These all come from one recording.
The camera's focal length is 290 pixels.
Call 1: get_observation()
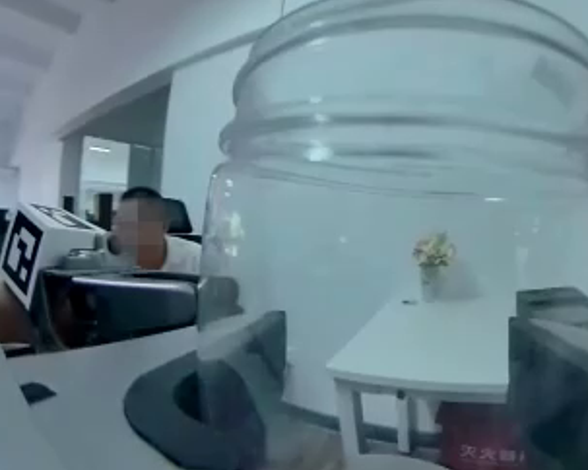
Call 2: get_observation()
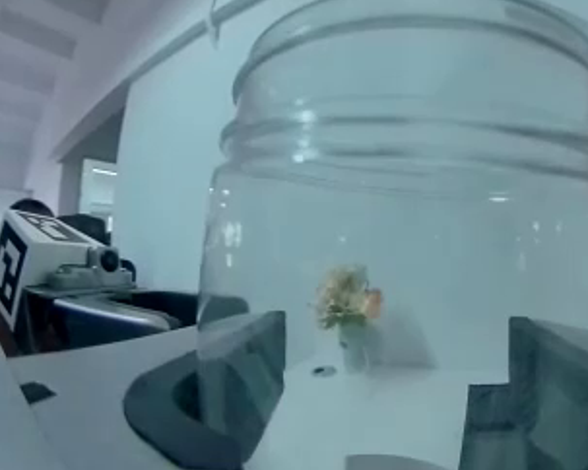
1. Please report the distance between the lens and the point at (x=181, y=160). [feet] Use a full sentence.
The range from the camera to the point at (x=181, y=160) is 4 feet.
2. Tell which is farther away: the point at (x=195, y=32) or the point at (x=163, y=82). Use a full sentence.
Out of the point at (x=195, y=32) and the point at (x=163, y=82), the one further from the camera is the point at (x=163, y=82).
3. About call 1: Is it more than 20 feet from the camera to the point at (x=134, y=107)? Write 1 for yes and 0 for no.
0
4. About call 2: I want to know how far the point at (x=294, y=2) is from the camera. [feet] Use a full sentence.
Measured from the camera, the point at (x=294, y=2) is 3 feet away.
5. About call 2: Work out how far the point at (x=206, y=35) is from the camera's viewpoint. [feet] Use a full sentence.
Along the camera's viewing axis, the point at (x=206, y=35) is 4 feet out.
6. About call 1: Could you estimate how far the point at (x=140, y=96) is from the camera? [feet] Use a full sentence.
Judging by eye, the point at (x=140, y=96) is 8 feet from the camera.
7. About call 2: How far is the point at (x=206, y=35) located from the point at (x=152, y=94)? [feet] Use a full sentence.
Measured point to point, the point at (x=206, y=35) and the point at (x=152, y=94) are 2 feet apart.
